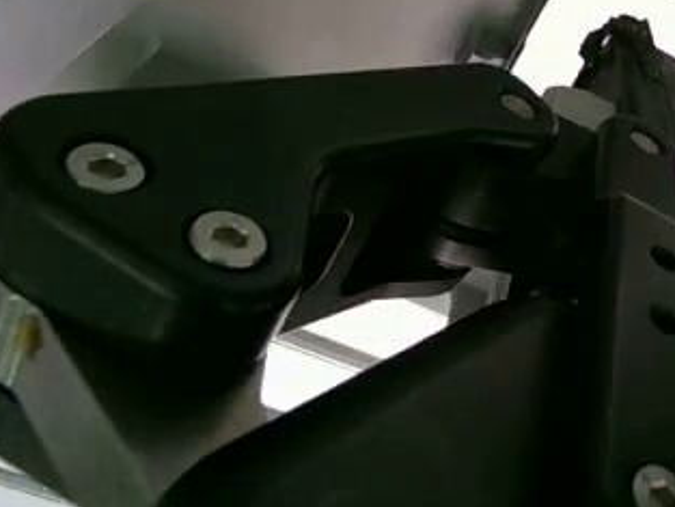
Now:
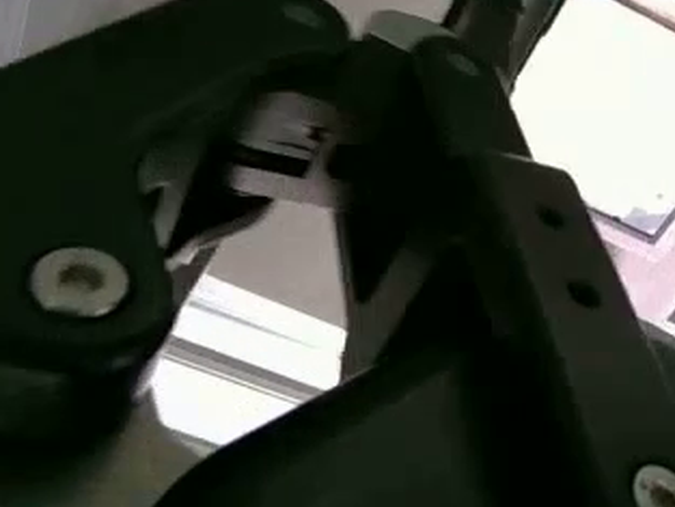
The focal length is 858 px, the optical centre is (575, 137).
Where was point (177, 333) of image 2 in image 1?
hidden
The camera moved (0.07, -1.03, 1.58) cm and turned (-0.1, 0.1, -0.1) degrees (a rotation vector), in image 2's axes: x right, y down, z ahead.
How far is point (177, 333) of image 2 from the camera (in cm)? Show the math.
Match in image 1: hidden, so can't triangulate
Depth ≈ 23.8 cm
